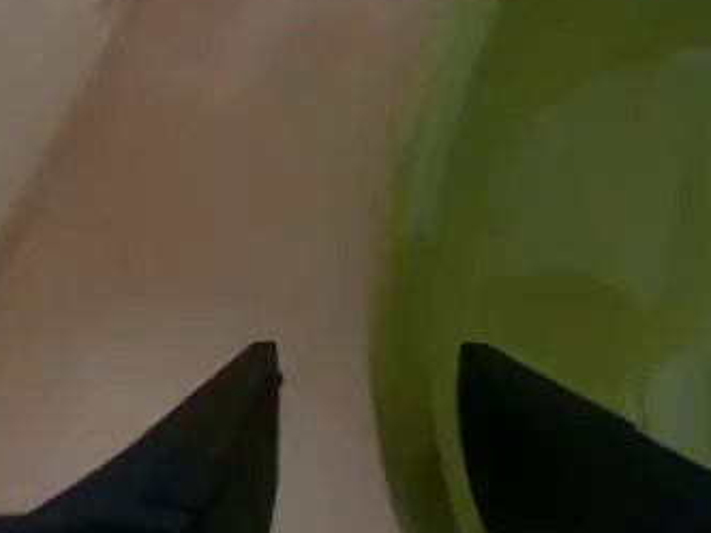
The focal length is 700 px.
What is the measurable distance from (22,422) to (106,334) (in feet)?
0.089

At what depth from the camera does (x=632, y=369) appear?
16.1cm

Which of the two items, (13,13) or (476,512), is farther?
(13,13)

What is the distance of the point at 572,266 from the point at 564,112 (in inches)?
1.30

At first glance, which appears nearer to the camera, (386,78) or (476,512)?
(476,512)

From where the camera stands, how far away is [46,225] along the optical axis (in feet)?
0.484

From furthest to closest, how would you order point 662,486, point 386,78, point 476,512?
point 386,78 → point 476,512 → point 662,486

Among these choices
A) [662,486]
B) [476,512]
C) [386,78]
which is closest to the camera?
[662,486]

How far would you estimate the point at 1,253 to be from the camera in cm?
14.6

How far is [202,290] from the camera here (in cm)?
16.0

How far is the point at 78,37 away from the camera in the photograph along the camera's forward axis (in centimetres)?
14.4

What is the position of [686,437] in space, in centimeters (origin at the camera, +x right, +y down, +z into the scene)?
(7.6, 4.0, 16.4)

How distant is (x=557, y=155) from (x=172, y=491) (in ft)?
0.373

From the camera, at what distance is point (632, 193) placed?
15.7 centimetres

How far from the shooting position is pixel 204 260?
0.521 feet

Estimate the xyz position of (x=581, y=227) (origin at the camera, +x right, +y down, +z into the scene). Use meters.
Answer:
(0.049, -0.008, 0.153)

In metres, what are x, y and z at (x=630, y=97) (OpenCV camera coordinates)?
(0.059, -0.036, 0.151)

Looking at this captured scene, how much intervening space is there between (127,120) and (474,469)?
0.103 meters

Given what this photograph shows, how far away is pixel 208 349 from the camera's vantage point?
0.533 ft

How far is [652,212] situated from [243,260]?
94mm

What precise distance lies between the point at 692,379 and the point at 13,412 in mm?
156

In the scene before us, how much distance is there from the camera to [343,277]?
0.555 ft

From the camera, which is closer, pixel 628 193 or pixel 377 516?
pixel 628 193
